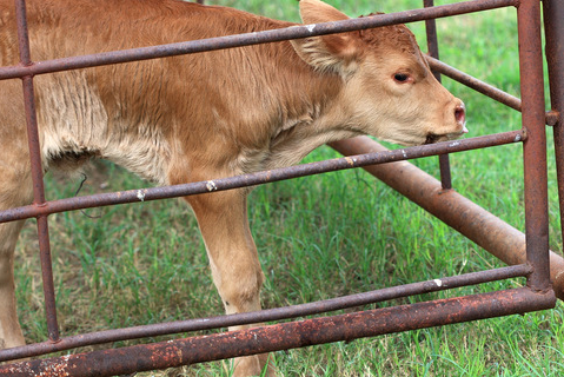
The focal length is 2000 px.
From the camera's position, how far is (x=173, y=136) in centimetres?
725

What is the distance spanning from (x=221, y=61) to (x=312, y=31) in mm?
1265

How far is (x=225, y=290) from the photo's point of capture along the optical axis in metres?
7.23

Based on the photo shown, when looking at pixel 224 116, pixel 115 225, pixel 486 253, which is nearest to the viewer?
pixel 224 116

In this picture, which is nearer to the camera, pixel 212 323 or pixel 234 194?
pixel 212 323

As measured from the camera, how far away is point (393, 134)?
7.15 metres

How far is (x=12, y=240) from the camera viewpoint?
7.66 m

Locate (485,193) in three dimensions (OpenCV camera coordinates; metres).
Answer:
(0.99, 0.03, 9.77)

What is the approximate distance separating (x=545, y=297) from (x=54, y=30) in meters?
2.09

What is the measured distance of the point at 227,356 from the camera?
19.9 ft

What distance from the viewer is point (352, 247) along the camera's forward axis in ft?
29.0

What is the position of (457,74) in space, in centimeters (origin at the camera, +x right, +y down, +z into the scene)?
(65, -42, 737)

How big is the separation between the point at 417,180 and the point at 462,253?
64 cm

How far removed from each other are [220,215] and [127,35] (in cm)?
74

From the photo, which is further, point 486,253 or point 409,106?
point 486,253

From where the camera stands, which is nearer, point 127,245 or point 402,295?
point 402,295

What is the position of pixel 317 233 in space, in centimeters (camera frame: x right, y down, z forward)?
(16, 21, 916)

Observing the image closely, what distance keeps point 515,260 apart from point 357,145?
7.12 ft

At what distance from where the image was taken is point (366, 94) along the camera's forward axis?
708cm

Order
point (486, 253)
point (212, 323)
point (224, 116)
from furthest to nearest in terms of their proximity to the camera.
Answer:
1. point (486, 253)
2. point (224, 116)
3. point (212, 323)

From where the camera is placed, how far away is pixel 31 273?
941 centimetres

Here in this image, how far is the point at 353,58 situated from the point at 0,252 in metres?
1.60

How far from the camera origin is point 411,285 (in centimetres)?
619
